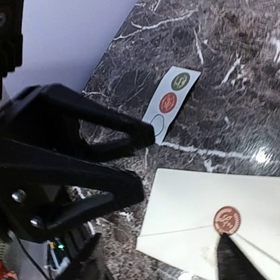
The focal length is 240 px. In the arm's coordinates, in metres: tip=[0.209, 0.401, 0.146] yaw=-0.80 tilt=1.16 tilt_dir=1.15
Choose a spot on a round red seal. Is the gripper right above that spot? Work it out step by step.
Round red seal: at (226, 220)
Spot straight below the gripper: (261, 244)
Gap right in the image: about -0.032 m
Gap up in the image: about 0.029 m
Image right, in the arm's axes = (cos(yaw), sin(yaw)) = (cos(-0.80), sin(-0.80)) = (0.697, -0.717)
Image up, in the arm's axes = (-sin(yaw), cos(yaw)) = (0.717, 0.697)
Move = gap right * image right + gap up * image up = -0.032 * (0.697, -0.717) + 0.029 * (0.717, 0.697) = (-0.002, 0.043) m
New position = tip + move = (0.209, 0.401) + (-0.002, 0.043) = (0.207, 0.444) m
Distance to move = sqrt((-0.002)^2 + 0.043^2) = 0.043 m
Lined up (within 0.02 m)? 0.043 >= 0.02, so no
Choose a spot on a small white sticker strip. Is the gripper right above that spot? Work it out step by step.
Small white sticker strip: at (172, 97)
Spot straight below the gripper: (261, 244)
Gap right in the image: about -0.089 m
Gap up in the image: about 0.205 m
Image right, in the arm's axes = (cos(yaw), sin(yaw)) = (cos(-0.80), sin(-0.80)) = (0.697, -0.717)
Image up, in the arm's axes = (-sin(yaw), cos(yaw)) = (0.717, 0.697)
Move = gap right * image right + gap up * image up = -0.089 * (0.697, -0.717) + 0.205 * (0.717, 0.697) = (0.085, 0.207) m
New position = tip + move = (0.209, 0.401) + (0.085, 0.207) = (0.294, 0.608) m
Distance to move = sqrt(0.085^2 + 0.207^2) = 0.224 m
Lined up (within 0.02 m)? 0.224 >= 0.02, so no
